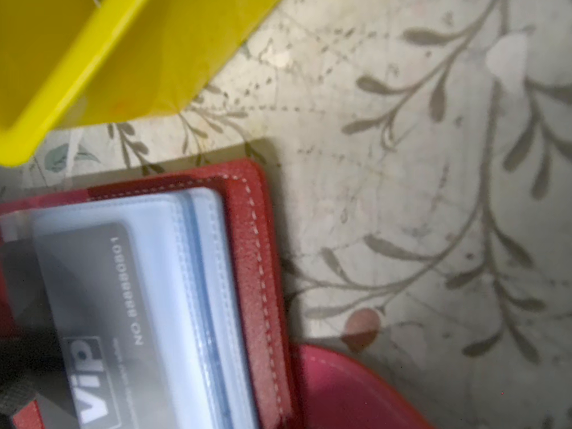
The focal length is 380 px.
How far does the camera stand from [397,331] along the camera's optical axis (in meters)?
0.079

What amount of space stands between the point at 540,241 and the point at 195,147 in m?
0.077

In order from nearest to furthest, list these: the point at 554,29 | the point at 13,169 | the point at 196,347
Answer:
1. the point at 554,29
2. the point at 196,347
3. the point at 13,169

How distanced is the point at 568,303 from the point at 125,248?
0.091 m

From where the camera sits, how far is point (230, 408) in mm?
88

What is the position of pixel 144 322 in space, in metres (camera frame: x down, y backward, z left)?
(0.024, -0.091, 0.033)

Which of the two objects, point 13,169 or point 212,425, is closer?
point 212,425

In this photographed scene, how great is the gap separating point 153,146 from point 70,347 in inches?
2.16

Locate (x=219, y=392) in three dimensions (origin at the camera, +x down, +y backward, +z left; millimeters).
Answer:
(39, -87, 15)

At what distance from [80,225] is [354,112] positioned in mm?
70

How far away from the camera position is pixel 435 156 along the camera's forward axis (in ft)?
0.236

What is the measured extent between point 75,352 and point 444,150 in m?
0.102

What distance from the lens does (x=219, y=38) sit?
7.6cm

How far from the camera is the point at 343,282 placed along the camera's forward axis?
0.273 ft

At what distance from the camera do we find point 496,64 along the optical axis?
2.60 inches

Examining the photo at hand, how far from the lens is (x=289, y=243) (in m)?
0.088

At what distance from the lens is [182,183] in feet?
0.307

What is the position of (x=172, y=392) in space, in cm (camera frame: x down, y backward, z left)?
(4.0, -9.1, 2.7)

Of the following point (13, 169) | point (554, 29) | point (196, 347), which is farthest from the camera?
point (13, 169)

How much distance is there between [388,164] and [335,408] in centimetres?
5.3

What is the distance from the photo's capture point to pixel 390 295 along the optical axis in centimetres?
7.9

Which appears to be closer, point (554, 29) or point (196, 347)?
point (554, 29)
